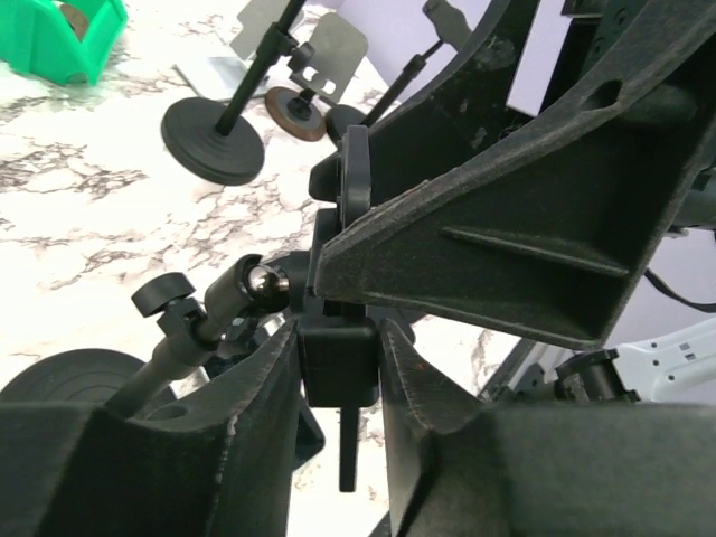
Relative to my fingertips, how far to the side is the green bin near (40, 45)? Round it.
0.26 m left, approximately.

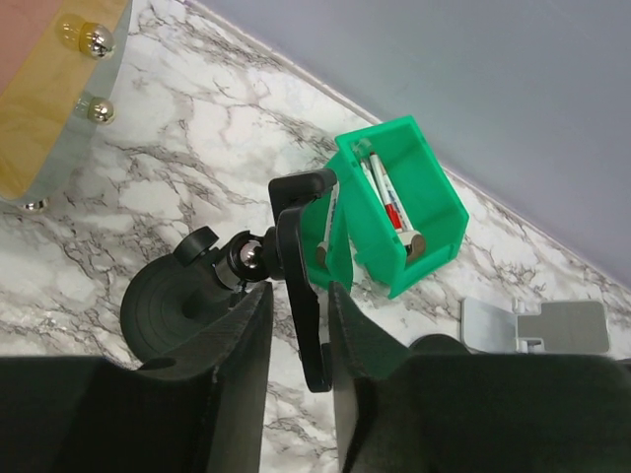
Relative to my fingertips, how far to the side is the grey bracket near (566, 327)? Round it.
0.29 m right, approximately.

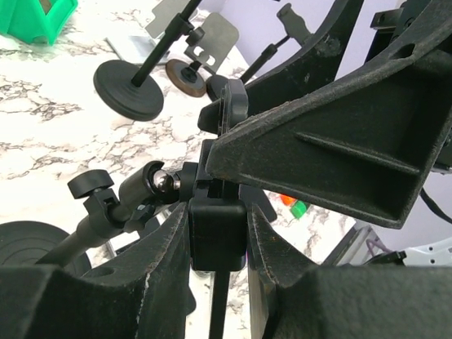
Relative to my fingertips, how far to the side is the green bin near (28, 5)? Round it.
0.24 m left, approximately.

